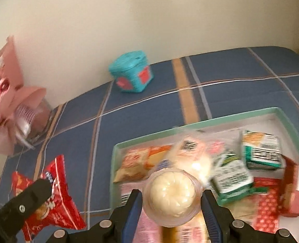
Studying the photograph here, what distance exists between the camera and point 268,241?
46 millimetres

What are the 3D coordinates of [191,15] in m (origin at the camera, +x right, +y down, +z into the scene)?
(0.098, -0.295, 0.357)

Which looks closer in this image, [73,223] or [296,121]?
[73,223]

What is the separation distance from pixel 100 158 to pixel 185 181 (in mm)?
229

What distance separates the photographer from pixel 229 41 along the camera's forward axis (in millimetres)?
399

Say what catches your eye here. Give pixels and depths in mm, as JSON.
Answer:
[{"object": "tray", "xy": [295, 134], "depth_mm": 166}]

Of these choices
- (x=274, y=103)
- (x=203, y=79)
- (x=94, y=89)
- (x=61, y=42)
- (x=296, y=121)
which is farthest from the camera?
(x=94, y=89)

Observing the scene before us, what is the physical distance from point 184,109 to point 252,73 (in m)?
0.196

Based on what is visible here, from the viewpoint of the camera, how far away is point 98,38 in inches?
15.77

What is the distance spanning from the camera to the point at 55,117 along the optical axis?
50.1cm

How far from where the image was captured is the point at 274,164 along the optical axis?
155 millimetres

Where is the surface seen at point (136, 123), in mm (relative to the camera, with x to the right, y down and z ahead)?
(-25, 3, 320)

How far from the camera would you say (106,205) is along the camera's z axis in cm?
23.0

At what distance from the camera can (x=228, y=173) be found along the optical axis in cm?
15.7

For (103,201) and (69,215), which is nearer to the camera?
(69,215)

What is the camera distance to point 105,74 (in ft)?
1.595

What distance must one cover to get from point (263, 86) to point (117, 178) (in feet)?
1.109

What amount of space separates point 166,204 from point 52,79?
1.821 feet
